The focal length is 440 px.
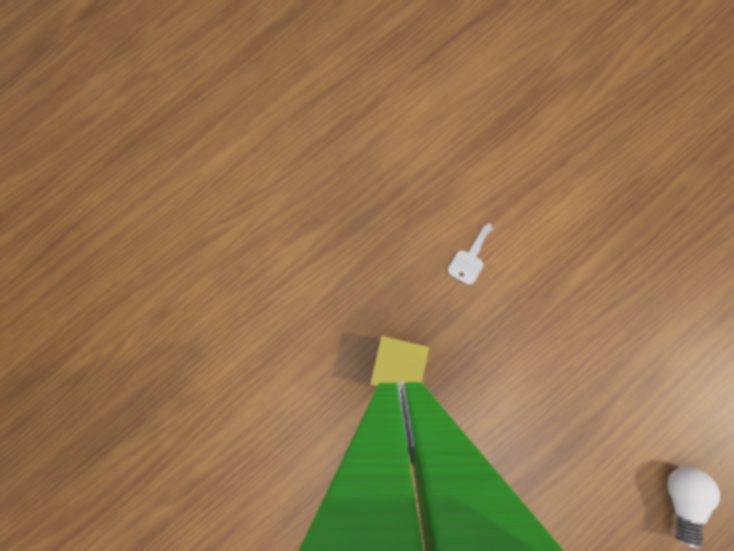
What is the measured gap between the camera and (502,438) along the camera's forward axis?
0.285m

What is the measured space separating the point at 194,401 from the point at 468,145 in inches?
10.58

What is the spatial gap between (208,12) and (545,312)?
0.360m

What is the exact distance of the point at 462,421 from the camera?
0.289 m

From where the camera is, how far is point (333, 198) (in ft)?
1.071

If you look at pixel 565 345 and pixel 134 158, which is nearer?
pixel 565 345

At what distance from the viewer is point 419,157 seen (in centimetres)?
32.7

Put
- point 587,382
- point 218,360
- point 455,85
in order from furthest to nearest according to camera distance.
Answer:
1. point 455,85
2. point 218,360
3. point 587,382

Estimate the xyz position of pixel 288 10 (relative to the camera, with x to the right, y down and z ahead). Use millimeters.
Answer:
(-64, -218, 362)

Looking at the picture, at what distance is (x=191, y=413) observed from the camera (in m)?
0.305

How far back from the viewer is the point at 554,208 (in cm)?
31.1

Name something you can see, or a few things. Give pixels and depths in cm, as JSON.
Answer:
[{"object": "block", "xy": [399, 362], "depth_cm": 27.0}, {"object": "key", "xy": [469, 260], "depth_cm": 30.6}, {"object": "bulb", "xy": [691, 504], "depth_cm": 25.0}]

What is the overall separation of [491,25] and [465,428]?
302 mm

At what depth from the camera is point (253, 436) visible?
298 mm

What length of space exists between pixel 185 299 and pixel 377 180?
0.545 feet

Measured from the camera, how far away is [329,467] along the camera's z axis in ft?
0.953

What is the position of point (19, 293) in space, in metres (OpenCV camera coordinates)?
(-0.264, 0.014, 0.334)

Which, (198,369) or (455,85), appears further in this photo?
(455,85)
